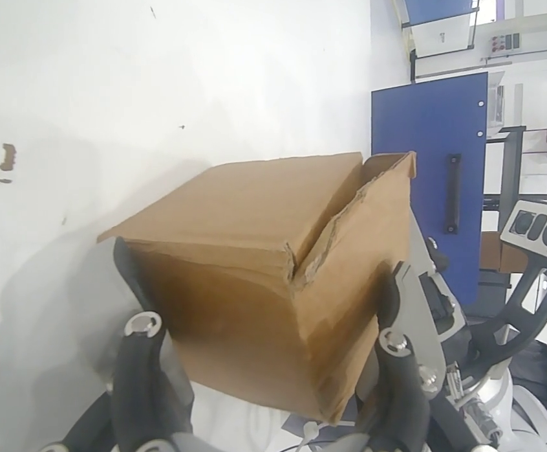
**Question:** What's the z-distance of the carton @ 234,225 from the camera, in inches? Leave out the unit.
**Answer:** 3.8

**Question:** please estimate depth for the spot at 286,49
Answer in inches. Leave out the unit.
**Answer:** 10.5

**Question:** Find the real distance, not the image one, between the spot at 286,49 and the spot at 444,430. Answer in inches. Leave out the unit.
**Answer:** 10.9

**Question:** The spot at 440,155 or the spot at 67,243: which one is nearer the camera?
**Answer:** spot at 67,243

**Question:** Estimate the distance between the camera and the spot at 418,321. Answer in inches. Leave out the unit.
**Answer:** 4.0

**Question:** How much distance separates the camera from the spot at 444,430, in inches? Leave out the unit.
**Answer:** 2.8

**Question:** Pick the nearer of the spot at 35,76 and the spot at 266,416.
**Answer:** spot at 35,76

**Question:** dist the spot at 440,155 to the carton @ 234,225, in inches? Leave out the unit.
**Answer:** 21.7

